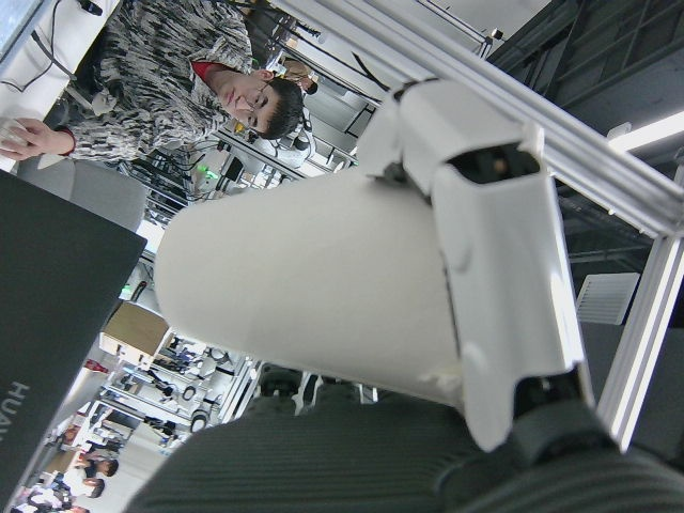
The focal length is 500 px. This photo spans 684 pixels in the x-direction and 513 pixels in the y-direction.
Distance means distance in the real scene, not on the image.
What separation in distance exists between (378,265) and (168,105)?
1695 millimetres

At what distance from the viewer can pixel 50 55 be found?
36.78 inches

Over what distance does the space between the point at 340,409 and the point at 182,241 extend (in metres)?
0.078

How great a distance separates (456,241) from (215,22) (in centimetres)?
179.6

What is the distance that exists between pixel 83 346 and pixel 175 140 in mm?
1244

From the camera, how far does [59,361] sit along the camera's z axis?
573 mm

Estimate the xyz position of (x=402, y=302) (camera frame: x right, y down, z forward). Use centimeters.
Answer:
(1.5, 1.1, 12.4)

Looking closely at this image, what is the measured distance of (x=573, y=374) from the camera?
0.298ft

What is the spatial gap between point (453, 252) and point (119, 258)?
566 mm

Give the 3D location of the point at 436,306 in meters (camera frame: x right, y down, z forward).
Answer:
(0.023, 0.011, 0.121)

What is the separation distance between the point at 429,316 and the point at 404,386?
24 mm

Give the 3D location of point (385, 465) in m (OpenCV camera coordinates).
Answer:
(0.008, 0.041, 0.099)

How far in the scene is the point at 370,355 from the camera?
131 millimetres

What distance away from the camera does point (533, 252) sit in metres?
0.091

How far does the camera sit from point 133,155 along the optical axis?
5.036 ft

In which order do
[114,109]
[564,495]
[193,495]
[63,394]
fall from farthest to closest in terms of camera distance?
[114,109]
[63,394]
[193,495]
[564,495]

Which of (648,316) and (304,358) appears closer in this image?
(304,358)

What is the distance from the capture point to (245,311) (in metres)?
0.147

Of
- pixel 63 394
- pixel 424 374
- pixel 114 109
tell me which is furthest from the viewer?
pixel 114 109

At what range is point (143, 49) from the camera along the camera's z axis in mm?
1588

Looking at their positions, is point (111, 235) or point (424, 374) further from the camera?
point (111, 235)

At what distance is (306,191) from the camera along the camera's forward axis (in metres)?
0.145

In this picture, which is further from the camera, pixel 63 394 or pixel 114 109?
pixel 114 109
